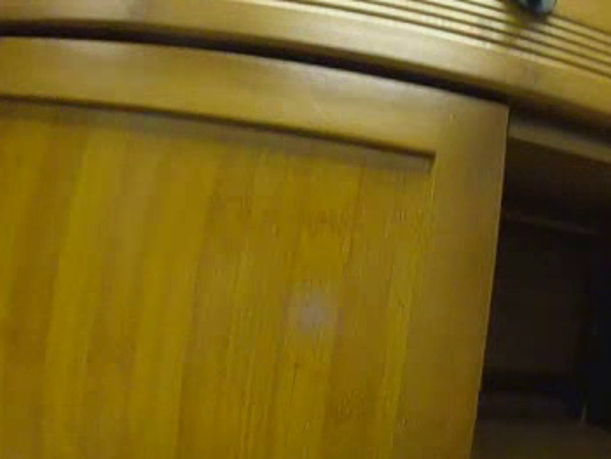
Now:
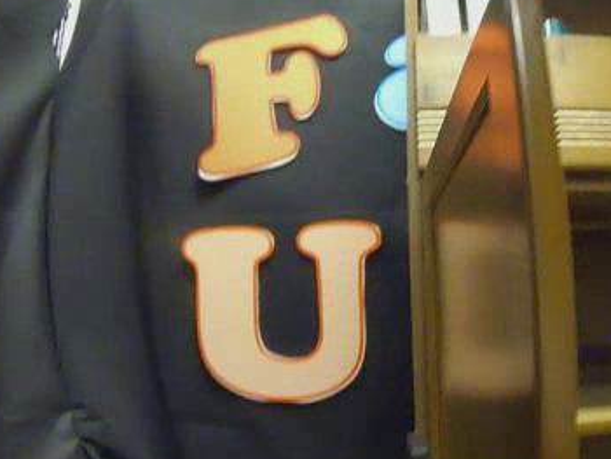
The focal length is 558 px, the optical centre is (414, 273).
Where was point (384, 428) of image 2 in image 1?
hidden
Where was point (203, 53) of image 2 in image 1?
out of view
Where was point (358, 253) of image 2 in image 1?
hidden
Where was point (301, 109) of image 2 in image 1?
hidden
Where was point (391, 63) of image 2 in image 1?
out of view
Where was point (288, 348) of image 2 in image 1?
out of view
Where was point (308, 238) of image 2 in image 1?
hidden
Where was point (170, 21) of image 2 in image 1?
out of view
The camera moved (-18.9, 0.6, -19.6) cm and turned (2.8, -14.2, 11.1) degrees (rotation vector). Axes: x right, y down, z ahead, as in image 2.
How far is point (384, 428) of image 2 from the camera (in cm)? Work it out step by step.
Match in image 1: hidden, so can't triangulate
Depth ≈ 82.5 cm
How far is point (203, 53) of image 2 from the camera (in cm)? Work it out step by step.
Match in image 1: out of view, so can't triangulate
Depth ≈ 88.3 cm
